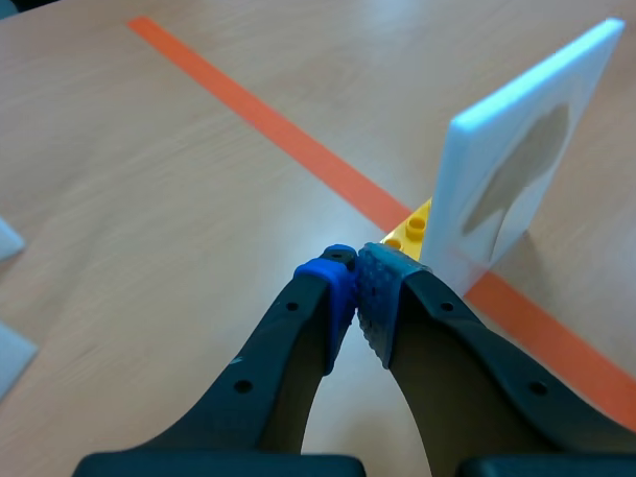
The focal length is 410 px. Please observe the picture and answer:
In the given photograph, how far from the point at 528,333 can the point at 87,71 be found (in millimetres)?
346

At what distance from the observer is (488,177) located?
11.4 centimetres

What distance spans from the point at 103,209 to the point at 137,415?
118 mm

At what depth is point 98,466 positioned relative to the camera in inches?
1.74

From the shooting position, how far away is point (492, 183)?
0.118 meters

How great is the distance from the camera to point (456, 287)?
160mm

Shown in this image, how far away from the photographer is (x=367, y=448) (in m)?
0.144

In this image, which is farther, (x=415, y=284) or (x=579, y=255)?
(x=579, y=255)

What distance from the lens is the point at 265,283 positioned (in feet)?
0.620

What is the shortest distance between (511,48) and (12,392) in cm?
35.8

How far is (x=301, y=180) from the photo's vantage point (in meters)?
0.228

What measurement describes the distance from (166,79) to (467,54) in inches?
8.62

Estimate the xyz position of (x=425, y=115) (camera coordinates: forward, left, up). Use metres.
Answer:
(0.256, -0.067, 0.077)

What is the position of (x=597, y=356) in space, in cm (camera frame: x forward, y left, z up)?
(15.7, -11.0, -4.6)

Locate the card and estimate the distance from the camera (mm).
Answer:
(525,159), 129 mm

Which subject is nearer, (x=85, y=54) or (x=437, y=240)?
(x=437, y=240)

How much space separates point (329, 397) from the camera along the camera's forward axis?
156 mm

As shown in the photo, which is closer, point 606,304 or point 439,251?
point 439,251
